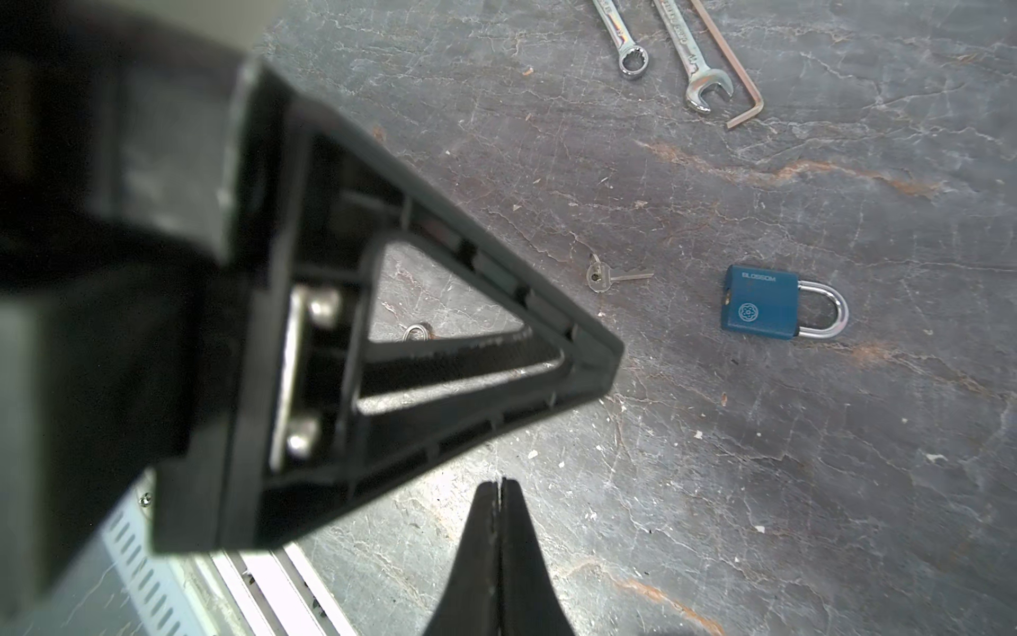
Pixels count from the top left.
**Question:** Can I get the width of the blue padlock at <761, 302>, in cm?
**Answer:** 3.8 centimetres.

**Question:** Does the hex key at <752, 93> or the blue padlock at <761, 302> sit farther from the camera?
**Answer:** The hex key.

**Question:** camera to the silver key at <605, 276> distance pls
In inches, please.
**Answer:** 9.6 inches.

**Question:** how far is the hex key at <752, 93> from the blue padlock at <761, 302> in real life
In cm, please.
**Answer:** 14.2 centimetres.

